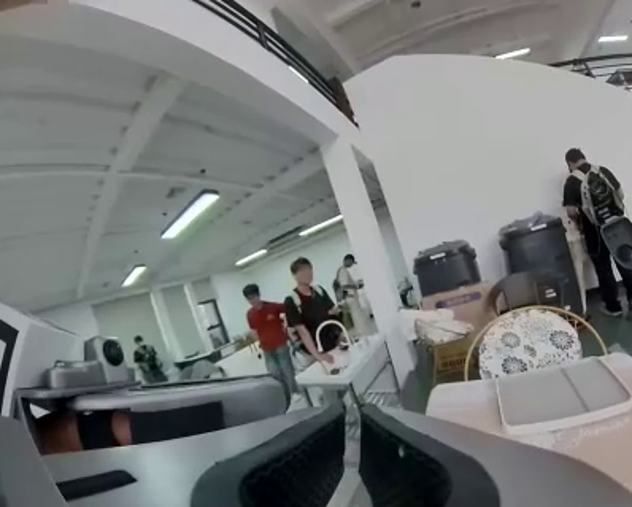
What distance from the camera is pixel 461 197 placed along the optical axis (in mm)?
2354

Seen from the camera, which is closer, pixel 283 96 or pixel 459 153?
pixel 283 96

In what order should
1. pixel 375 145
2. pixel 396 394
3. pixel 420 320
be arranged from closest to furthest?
pixel 420 320, pixel 396 394, pixel 375 145

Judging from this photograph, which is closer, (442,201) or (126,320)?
(442,201)

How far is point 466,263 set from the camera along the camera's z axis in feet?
5.915

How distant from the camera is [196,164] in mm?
2238

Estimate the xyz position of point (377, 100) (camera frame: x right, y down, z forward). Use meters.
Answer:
(0.730, -1.982, 2.824)

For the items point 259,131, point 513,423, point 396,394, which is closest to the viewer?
point 513,423

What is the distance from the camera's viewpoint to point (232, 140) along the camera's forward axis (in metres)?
2.142

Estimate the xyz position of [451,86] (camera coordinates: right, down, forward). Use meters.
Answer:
(1.502, -2.016, 2.309)

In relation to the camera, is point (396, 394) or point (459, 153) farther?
point (459, 153)

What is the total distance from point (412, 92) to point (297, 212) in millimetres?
2859

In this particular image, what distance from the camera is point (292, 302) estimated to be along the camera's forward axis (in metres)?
1.910

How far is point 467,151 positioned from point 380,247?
1.548 m

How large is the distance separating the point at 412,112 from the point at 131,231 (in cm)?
382.6

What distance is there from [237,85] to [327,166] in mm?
1135

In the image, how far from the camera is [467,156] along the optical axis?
2.289 metres

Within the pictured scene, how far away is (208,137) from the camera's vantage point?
1.972 m

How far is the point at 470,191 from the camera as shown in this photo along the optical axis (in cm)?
229.4

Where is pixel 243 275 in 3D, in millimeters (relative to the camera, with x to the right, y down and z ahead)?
(-1818, 531, 5957)

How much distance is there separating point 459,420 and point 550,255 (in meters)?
1.802

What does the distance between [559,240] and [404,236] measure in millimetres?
1638

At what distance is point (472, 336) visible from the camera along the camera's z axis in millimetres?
1555
